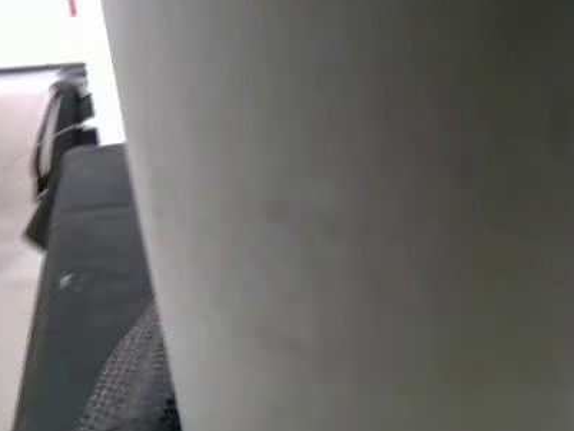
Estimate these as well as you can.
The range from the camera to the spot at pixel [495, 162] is 4.0 cm.
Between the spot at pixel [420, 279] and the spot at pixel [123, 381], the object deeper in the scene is the spot at pixel [123, 381].
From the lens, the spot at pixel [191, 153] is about 4.8 cm away.
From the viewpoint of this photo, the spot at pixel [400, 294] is 4.7 cm away.
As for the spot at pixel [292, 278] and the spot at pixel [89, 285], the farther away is the spot at pixel [89, 285].
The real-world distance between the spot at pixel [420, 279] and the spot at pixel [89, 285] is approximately 34.3 cm.
